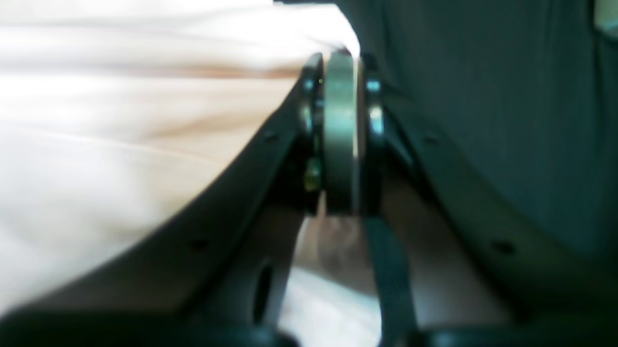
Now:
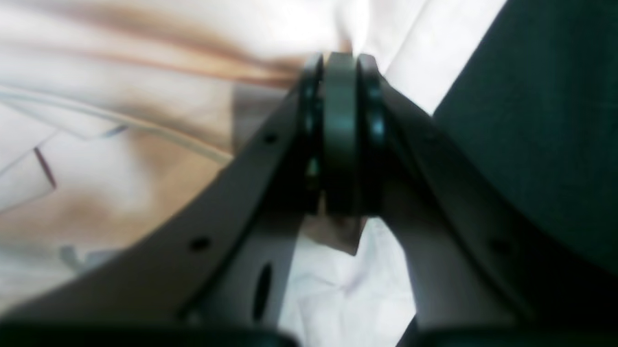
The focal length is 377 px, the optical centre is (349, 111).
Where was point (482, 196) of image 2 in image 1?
on the gripper
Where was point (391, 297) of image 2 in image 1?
out of view
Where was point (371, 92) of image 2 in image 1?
on the gripper
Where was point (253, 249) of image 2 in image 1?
on the gripper
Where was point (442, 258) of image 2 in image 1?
on the gripper
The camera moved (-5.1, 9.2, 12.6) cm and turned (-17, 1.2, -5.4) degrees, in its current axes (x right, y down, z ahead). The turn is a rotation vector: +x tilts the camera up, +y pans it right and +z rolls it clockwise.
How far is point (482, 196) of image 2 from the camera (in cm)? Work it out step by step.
In image 1: it moves with the camera, so can't triangulate
Estimated depth: about 6.8 cm
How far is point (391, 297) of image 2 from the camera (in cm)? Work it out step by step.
In image 1: out of view, so can't triangulate
Estimated depth: about 16.3 cm
